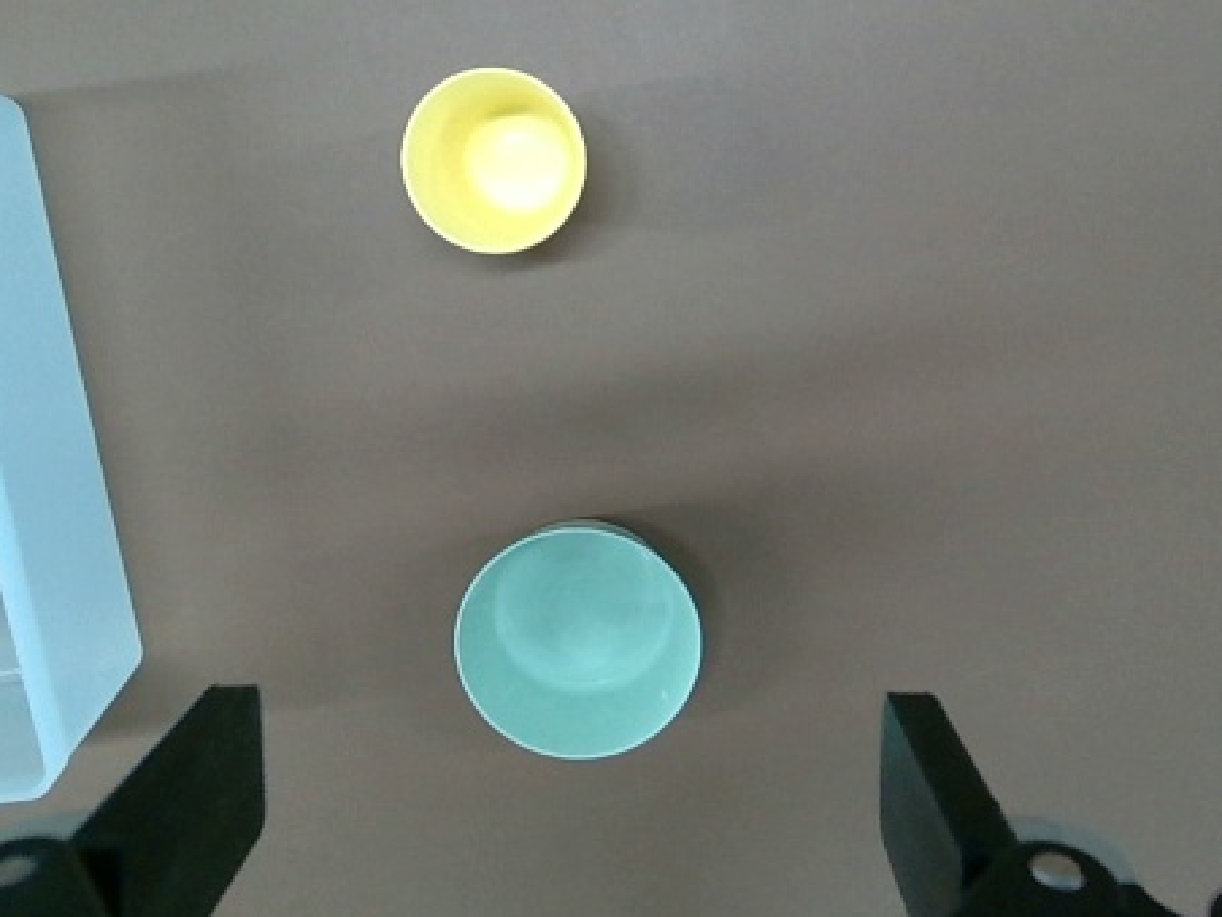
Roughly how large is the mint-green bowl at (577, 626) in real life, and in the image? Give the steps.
True size ≈ 11.9 cm
Edge pixels: (494, 726), (662, 558)
Apparent size = √((662 - 494)² + (726 - 558)²) = 238 px
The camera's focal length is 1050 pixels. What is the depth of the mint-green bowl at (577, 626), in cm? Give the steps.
Depth = focal length · true size / apparent size = 1050 · 11.9 / 238 = 52.5 cm
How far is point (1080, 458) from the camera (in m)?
0.538
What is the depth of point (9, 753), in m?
0.496
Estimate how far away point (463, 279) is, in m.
0.523
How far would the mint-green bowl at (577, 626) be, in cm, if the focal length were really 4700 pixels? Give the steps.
Depth = focal length · true size / apparent size = 4700 · 11.9 / 238 = 235.0 cm
